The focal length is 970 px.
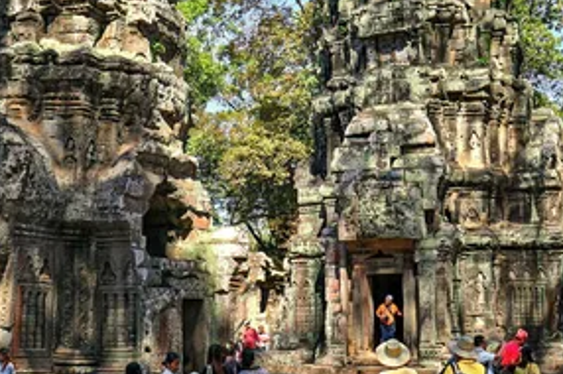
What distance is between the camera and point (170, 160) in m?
16.7

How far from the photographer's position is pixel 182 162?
56.3 ft

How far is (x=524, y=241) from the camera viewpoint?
2227 centimetres

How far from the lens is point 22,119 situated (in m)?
15.8

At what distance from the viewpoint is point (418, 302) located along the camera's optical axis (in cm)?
1953

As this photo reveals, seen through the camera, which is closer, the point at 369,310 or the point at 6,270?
the point at 6,270

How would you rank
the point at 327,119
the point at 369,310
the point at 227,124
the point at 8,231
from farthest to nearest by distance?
the point at 227,124 > the point at 327,119 > the point at 369,310 > the point at 8,231

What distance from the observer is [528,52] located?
3523 centimetres

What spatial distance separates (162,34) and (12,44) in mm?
2761

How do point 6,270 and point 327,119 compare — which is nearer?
point 6,270

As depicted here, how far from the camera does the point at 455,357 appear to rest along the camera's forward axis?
29.3 feet

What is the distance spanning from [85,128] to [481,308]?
1020 cm

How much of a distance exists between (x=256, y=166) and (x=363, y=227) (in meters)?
11.8

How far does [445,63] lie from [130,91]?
9899 millimetres

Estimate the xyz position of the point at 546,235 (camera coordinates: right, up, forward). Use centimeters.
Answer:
(608, -110, 2219)

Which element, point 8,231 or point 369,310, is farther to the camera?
point 369,310

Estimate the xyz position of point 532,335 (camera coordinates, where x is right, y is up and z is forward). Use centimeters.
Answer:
(573, -338, 2210)

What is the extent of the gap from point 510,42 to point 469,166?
3993mm

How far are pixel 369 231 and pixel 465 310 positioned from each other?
12.4 feet

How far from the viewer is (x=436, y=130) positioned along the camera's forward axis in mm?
22725

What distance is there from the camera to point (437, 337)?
63.0 feet

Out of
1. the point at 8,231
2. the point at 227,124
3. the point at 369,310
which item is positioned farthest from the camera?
the point at 227,124

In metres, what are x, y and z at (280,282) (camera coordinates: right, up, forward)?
(-0.03, -3.23, 32.89)
